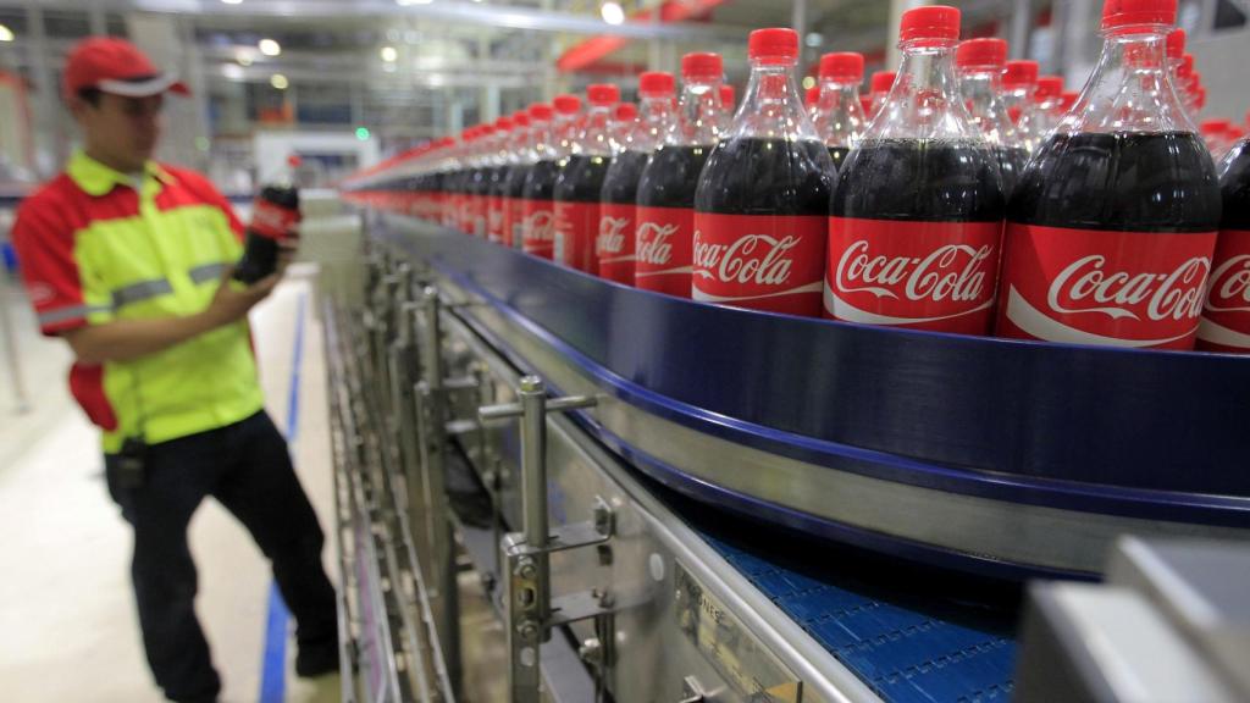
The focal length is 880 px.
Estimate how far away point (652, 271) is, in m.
0.620
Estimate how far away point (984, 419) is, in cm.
42.2
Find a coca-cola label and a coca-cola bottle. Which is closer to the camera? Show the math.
Coca-cola label: pixel (1104, 286), depth ≈ 42.5 cm
Coca-cola bottle: pixel (764, 194), depth ≈ 51.7 cm
Compare the depths: 42.5 < 51.7
Answer: coca-cola label
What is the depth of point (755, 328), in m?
0.490
